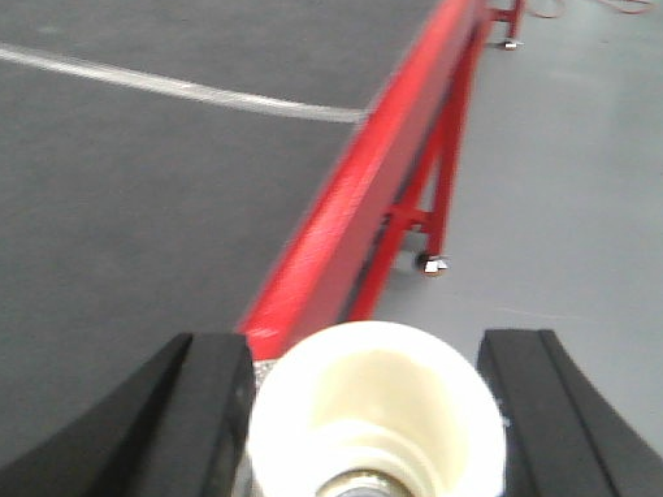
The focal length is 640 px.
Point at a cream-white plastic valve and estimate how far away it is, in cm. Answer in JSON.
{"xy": [376, 405], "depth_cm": 11.1}
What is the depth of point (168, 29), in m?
0.84
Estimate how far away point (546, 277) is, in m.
2.11
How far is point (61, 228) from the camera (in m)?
0.54
